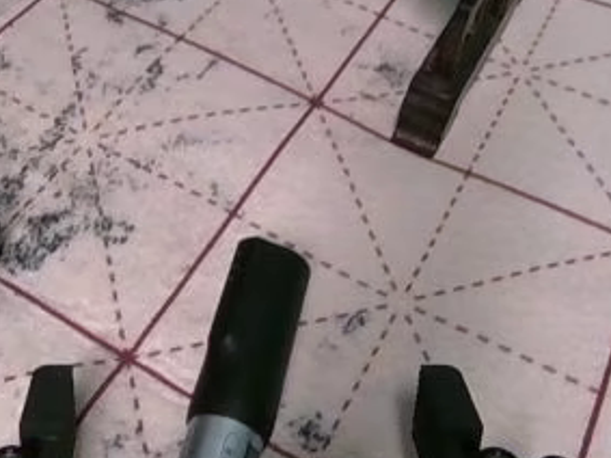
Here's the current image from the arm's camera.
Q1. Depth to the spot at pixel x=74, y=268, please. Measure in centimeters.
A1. Roughly 22 cm.

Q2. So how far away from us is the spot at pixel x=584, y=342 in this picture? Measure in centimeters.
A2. The spot at pixel x=584, y=342 sits about 22 cm away.

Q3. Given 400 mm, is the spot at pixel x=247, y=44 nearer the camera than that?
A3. Yes

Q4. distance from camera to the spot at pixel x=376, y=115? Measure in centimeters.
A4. I'd estimate 26 cm.

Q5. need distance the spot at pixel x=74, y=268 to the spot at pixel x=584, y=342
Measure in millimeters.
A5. Roughly 128 mm.

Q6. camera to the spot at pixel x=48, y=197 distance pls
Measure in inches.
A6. It's about 9 in away.

